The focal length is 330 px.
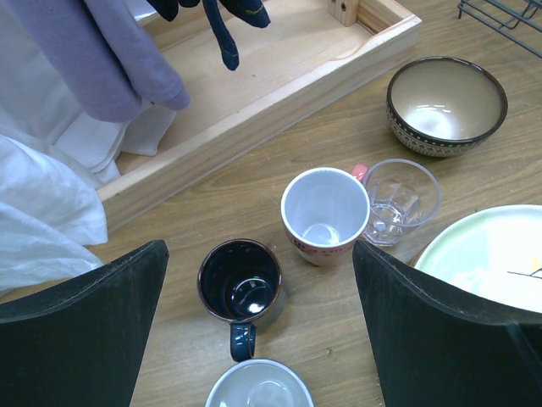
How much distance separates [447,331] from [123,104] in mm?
278

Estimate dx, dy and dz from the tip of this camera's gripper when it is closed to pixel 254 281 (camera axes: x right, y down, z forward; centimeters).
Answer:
(-1.1, 5.1, 16.1)

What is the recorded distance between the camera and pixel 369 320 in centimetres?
12.6

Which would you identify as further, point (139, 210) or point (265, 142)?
point (265, 142)

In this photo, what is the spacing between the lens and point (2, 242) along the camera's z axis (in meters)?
0.149

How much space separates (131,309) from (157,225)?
0.258 m

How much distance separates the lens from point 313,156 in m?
0.380

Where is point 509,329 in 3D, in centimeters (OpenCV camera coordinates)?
(3.7, 1.9, 5.2)

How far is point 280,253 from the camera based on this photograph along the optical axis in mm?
334

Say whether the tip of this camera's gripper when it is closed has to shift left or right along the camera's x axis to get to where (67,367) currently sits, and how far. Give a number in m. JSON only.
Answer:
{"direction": "left", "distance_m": 0.044}

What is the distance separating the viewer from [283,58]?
17.63 inches

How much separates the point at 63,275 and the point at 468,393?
0.635 ft

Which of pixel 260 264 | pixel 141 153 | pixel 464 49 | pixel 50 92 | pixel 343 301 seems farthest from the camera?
pixel 464 49

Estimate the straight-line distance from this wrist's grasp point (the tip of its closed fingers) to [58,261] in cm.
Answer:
10.6

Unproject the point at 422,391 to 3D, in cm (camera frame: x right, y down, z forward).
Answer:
(3.8, 4.6, 8.3)

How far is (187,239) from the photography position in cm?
35.0

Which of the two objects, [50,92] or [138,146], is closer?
[50,92]

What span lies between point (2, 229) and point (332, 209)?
0.239 metres

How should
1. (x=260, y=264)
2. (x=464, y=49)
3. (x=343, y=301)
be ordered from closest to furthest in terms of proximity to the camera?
(x=260, y=264), (x=343, y=301), (x=464, y=49)

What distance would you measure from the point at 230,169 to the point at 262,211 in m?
0.067

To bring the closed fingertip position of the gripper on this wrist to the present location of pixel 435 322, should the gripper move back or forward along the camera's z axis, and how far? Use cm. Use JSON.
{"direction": "back", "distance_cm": 7.4}

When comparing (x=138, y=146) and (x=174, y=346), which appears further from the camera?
(x=138, y=146)

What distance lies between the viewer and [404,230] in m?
0.300

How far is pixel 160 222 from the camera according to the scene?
362 millimetres

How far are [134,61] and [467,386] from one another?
0.851 ft

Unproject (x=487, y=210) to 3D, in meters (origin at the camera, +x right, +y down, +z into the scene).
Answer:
(0.180, 0.003, 0.277)

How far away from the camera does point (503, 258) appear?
265 millimetres
